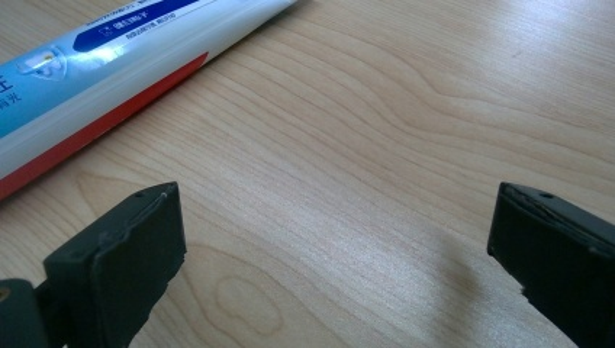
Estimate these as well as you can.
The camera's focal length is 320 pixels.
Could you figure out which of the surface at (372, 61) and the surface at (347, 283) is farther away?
the surface at (372, 61)
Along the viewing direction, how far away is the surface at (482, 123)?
137 mm
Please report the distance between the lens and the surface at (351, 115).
141 mm
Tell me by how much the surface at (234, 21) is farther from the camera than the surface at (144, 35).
21 mm
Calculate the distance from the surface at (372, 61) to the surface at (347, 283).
108 mm
